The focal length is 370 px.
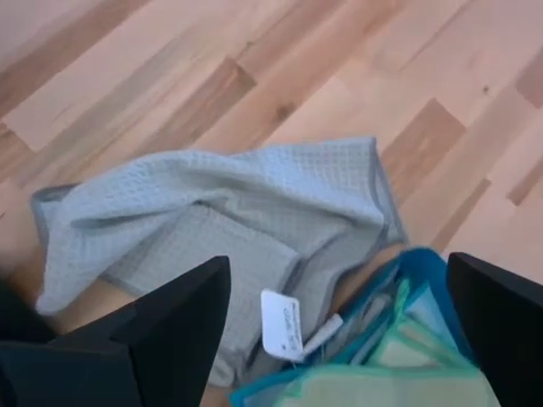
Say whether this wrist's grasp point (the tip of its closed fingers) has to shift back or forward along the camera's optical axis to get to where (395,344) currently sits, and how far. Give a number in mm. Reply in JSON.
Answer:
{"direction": "forward", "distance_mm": 144}

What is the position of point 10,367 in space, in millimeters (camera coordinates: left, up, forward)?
(27, -17, 39)

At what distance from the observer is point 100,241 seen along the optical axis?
0.269 meters

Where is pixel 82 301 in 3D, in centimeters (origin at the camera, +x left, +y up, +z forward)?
(15.5, -8.1, 31.3)

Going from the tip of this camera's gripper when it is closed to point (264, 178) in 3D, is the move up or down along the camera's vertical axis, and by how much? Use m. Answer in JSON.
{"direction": "up", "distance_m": 0.041}

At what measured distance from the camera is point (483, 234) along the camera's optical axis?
13.06 inches

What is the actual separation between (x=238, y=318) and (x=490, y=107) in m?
0.318

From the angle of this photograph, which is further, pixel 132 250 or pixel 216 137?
pixel 216 137

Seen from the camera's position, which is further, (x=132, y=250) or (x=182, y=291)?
(x=132, y=250)

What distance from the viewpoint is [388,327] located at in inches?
10.03

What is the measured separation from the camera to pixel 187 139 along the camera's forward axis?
33.9 centimetres

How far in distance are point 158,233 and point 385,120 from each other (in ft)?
0.758

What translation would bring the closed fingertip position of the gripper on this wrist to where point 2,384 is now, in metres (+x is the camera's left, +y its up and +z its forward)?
(0.047, 0.002, -0.069)

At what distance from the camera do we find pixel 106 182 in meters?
0.275

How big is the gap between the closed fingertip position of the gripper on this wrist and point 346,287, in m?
0.224

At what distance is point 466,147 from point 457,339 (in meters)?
0.184

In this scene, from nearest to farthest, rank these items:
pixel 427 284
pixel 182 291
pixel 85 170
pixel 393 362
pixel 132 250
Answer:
pixel 182 291
pixel 393 362
pixel 427 284
pixel 132 250
pixel 85 170

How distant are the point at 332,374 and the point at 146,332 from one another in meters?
0.193

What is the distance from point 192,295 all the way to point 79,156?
0.300 m

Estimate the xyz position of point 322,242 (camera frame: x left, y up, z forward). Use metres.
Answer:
(-0.044, -0.033, 0.308)

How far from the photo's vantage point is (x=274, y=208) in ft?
1.030

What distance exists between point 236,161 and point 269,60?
11.8 cm

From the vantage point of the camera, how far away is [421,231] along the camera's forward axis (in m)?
0.330

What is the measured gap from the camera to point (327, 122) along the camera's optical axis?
13.63 inches

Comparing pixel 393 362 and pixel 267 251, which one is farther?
pixel 267 251

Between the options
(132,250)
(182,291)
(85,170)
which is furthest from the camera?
(85,170)

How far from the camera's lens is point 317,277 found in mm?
296
